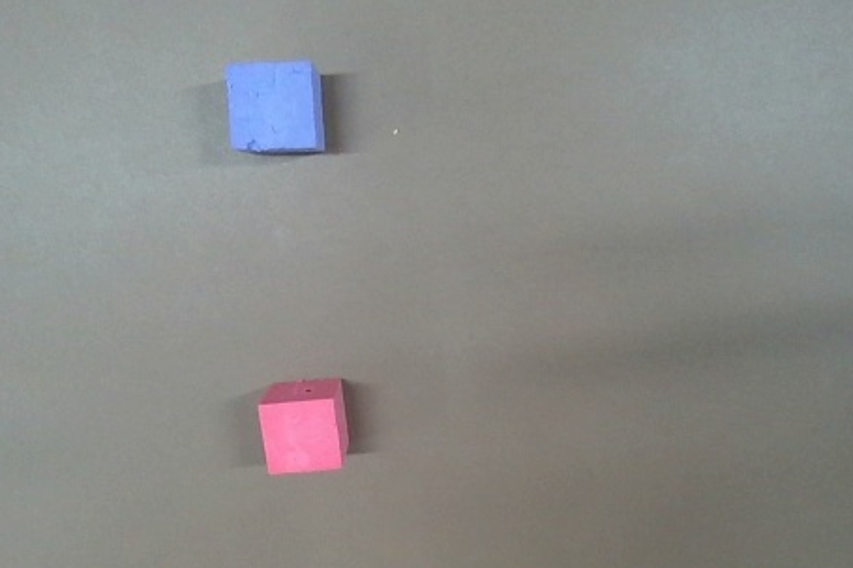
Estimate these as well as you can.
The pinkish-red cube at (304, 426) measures 6.8 centimeters across.
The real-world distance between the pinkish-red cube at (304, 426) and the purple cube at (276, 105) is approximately 23.9 centimeters.
